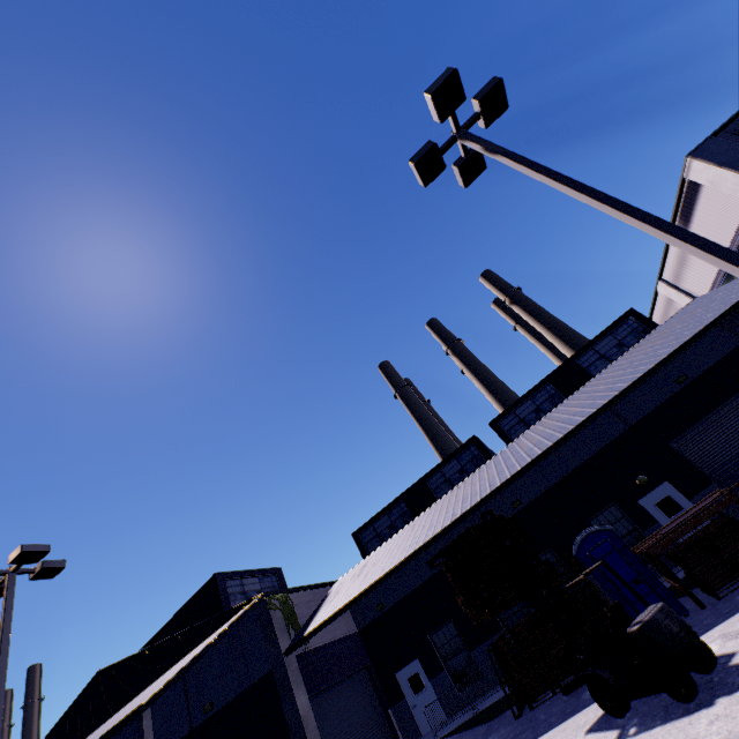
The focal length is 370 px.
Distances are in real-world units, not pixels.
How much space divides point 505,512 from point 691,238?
16562mm

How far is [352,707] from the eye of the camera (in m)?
16.6

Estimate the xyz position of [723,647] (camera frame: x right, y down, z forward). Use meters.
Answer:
(7.10, 5.57, 7.41)

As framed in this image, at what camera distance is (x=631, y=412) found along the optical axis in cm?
1759

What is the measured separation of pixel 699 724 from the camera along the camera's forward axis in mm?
5680

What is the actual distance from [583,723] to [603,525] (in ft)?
18.3

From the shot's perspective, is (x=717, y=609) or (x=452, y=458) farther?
(x=452, y=458)

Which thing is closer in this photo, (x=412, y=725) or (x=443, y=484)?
(x=412, y=725)

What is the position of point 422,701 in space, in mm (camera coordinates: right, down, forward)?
(2497, 15779, 17562)

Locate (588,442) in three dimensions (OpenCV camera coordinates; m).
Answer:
(10.66, 3.57, 18.00)

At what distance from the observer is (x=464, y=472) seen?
76.9 ft

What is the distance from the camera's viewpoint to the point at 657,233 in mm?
5309

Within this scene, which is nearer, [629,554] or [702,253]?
[702,253]

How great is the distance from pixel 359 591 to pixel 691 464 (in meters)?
15.0

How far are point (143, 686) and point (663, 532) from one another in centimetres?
2389

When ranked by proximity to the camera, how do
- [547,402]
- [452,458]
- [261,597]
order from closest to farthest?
[261,597]
[547,402]
[452,458]

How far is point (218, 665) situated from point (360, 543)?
1049cm

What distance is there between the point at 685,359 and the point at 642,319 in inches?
198

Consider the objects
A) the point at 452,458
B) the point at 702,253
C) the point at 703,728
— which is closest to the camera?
the point at 702,253

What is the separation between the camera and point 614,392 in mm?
13352

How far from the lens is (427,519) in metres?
18.0

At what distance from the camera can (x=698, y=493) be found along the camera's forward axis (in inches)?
605

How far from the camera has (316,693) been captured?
15.5 m
